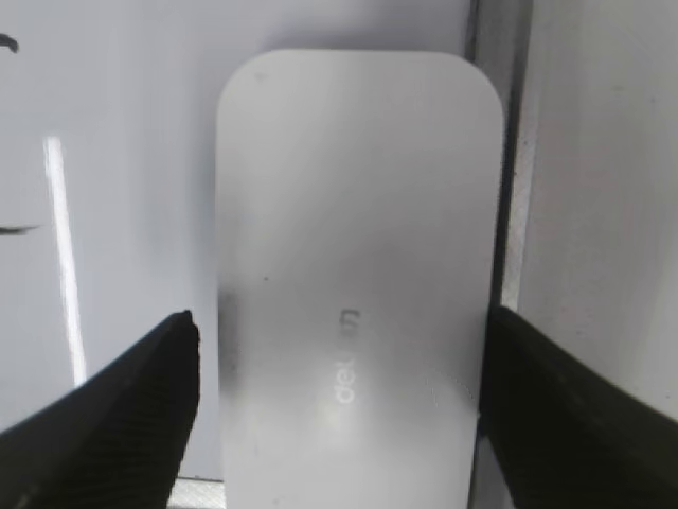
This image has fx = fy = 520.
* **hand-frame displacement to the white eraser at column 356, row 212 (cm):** right: 0, up: 3 and forward: 0
